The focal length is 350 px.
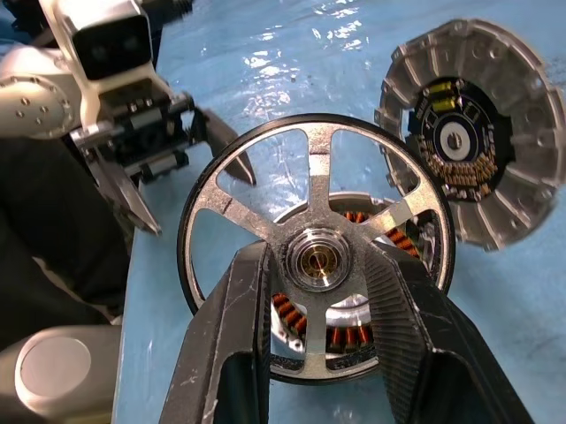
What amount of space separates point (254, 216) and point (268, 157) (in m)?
0.188

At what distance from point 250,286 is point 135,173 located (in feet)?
0.578

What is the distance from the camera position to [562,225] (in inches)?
7.55

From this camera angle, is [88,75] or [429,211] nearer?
[429,211]

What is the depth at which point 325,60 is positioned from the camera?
14.62 inches

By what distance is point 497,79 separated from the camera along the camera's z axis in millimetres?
116

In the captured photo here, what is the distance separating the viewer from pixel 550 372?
0.495 feet

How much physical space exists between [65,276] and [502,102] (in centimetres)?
97.1

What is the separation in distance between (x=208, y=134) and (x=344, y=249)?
0.473ft

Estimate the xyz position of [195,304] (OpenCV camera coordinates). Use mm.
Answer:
(-25, 28, 106)

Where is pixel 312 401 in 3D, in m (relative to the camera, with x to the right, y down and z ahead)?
(0.016, 0.091, 0.166)

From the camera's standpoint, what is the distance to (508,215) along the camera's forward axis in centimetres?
12.5

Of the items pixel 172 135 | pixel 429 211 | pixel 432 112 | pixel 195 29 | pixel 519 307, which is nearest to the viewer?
pixel 429 211

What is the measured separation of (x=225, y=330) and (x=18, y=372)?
0.347 metres

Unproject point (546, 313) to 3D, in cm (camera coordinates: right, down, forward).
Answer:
(13.0, 4.9, 16.6)

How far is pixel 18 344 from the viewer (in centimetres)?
32.5

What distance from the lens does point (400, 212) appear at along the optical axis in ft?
0.339

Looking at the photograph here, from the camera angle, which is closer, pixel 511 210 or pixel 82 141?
pixel 511 210

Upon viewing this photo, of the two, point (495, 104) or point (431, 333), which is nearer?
point (431, 333)

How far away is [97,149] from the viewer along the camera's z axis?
0.647 ft

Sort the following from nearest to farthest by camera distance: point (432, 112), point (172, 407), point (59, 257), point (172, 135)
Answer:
point (172, 407) < point (432, 112) < point (172, 135) < point (59, 257)

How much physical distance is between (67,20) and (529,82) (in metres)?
0.195

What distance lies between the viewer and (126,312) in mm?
219
